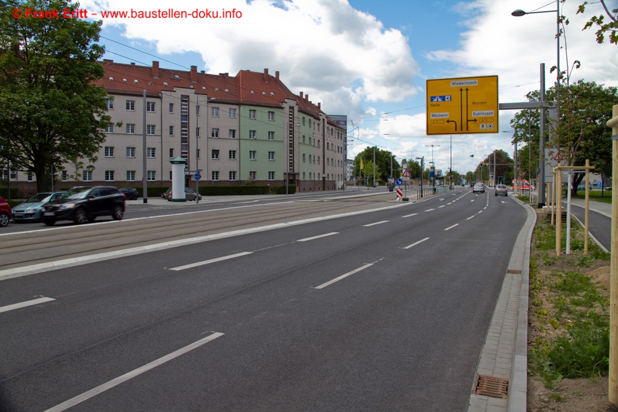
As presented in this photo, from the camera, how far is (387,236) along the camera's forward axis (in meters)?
14.9

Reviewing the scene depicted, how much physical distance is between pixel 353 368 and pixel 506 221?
65.8 feet

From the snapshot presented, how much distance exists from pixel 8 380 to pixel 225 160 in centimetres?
6265

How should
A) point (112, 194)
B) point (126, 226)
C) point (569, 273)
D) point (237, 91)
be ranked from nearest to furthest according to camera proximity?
point (569, 273), point (126, 226), point (112, 194), point (237, 91)

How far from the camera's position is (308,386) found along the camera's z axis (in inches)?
155

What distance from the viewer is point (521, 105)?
16.9 m

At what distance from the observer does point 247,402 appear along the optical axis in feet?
11.9

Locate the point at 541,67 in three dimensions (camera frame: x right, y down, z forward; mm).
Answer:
(12195, -7307, 24172)

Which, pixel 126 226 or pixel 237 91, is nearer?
pixel 126 226

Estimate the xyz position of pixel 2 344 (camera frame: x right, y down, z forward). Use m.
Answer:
(-3.18, 1.44, 4.78)

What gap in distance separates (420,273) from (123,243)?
831 cm

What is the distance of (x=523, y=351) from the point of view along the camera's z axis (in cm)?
463

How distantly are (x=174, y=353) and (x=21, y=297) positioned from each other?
11.9 ft

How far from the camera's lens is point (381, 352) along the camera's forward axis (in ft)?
15.7

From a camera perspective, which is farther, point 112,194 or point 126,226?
point 112,194

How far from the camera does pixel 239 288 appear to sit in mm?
7477

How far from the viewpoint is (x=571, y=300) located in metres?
6.66

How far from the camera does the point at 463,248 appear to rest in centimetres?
1265

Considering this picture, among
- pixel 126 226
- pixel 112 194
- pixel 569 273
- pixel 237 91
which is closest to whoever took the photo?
pixel 569 273

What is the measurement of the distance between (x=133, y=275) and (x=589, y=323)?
722cm

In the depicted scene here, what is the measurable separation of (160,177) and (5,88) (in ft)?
111

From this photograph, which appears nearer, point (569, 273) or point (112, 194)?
point (569, 273)

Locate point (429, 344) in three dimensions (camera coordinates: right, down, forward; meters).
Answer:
(1.31, 1.52, 5.03)
